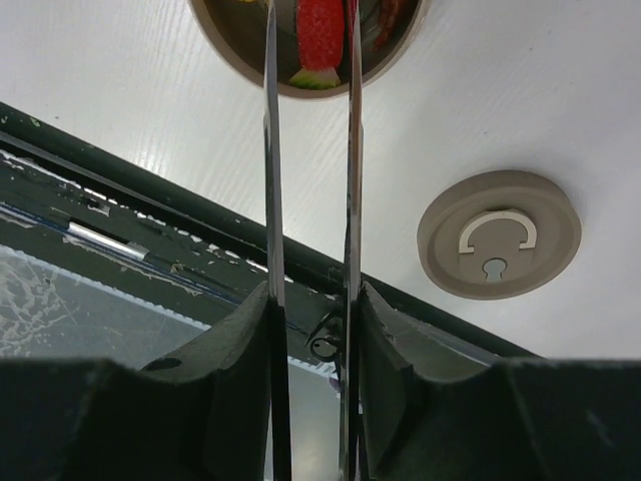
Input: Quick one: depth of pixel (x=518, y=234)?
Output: 28.7 centimeters
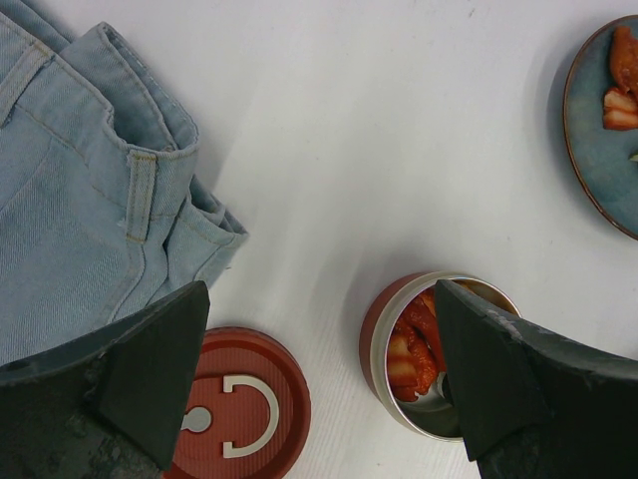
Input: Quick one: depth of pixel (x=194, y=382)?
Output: 25.4 centimeters
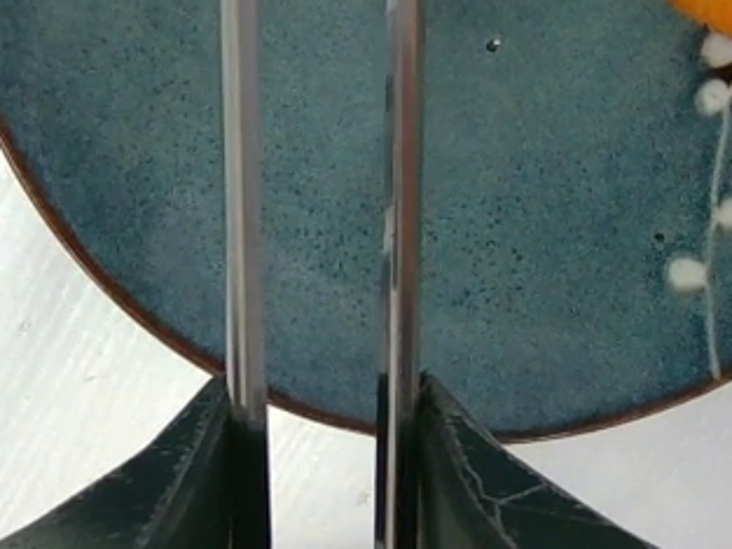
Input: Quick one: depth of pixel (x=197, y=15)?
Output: 18.6 centimeters
